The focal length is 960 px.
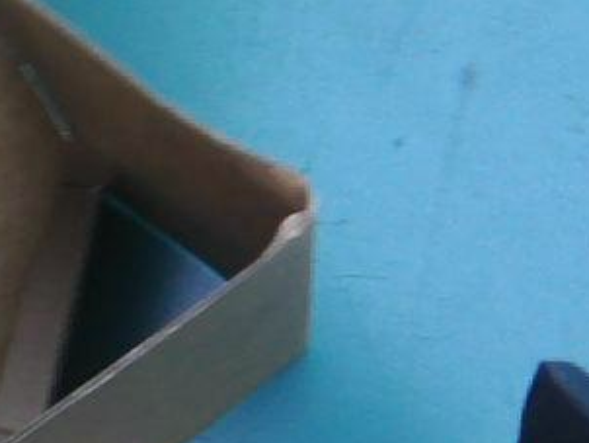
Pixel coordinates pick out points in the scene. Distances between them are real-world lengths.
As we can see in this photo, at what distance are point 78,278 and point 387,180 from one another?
0.13 metres

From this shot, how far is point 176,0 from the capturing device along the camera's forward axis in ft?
1.30

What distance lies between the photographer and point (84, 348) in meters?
0.37

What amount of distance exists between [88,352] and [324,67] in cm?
14.6

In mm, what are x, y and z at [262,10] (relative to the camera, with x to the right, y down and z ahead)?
(-13, -87, 392)

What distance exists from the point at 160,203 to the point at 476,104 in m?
0.13

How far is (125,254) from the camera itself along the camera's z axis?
1.232 feet

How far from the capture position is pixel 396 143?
37.7cm

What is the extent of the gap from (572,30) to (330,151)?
104 millimetres

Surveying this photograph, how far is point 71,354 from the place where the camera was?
1.211 ft

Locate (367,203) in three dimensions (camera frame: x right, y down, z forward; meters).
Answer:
(0.028, -0.007, 0.374)

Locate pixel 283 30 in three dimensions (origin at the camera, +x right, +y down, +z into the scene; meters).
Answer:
(-0.004, -0.078, 0.389)

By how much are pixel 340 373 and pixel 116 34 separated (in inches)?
6.51

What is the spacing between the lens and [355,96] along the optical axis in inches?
15.04

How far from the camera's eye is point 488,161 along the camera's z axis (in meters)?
0.37

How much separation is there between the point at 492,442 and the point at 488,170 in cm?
9.9

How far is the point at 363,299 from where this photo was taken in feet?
1.21

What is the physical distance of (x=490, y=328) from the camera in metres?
0.36
